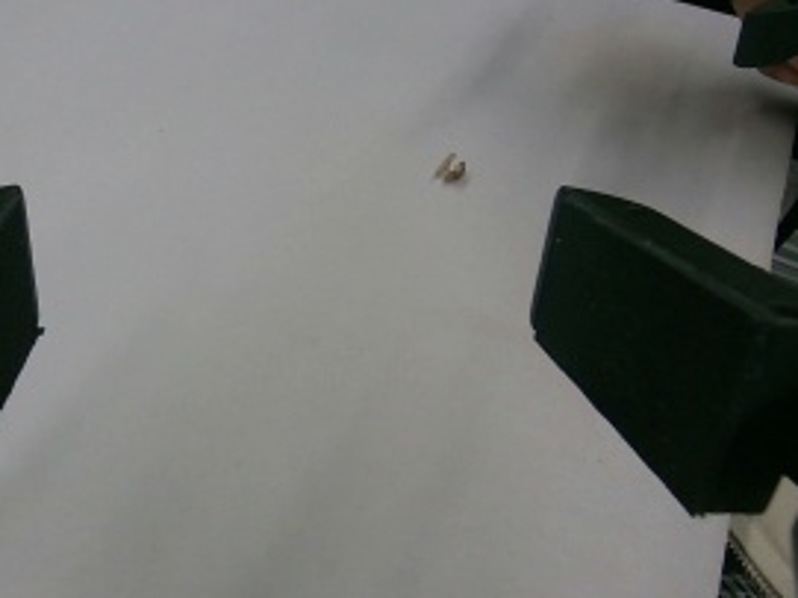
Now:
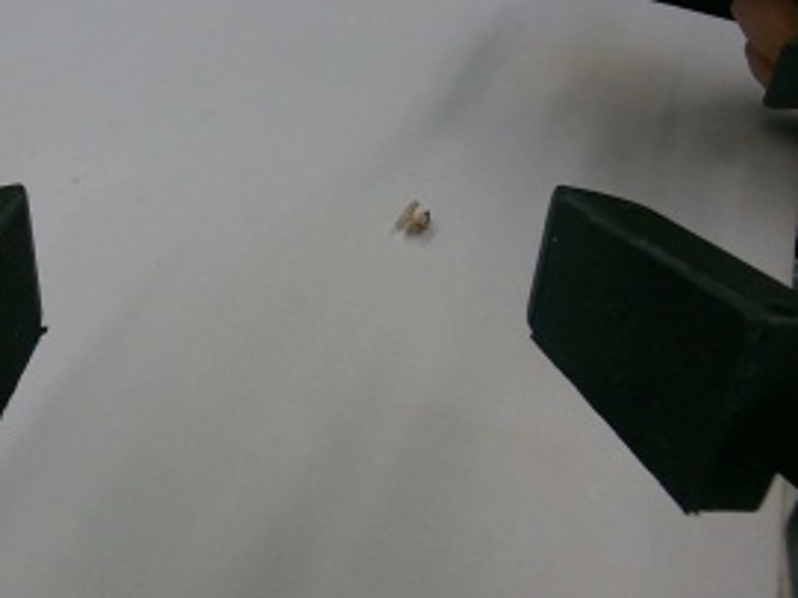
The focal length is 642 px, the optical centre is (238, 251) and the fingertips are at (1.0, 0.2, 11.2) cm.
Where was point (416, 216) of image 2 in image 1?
[452, 167]
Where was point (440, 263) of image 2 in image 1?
[470, 209]
